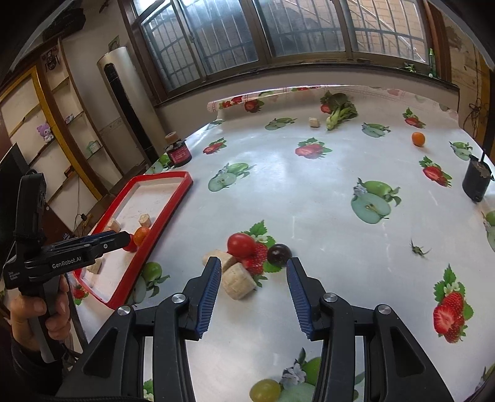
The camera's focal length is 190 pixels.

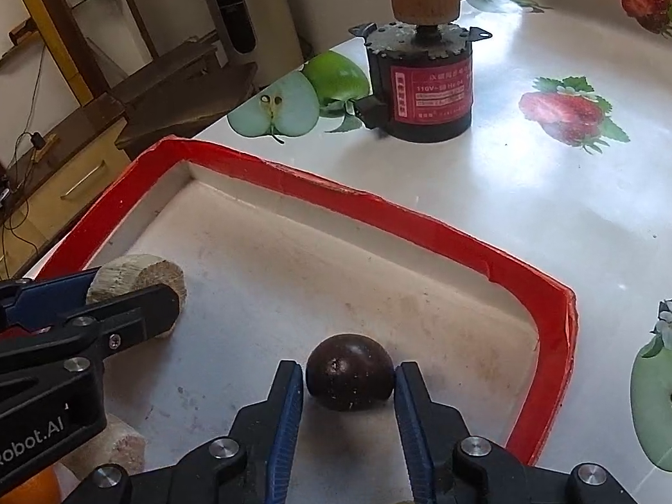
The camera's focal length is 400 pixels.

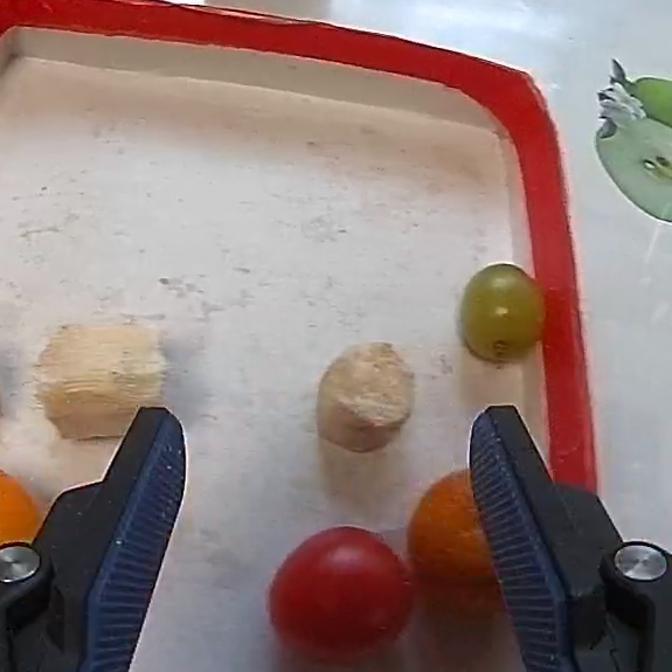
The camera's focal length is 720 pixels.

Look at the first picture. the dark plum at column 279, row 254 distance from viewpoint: 20.0 cm.
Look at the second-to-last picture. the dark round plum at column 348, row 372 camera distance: 11.4 cm.
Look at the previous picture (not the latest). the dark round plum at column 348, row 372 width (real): 2.7 cm.
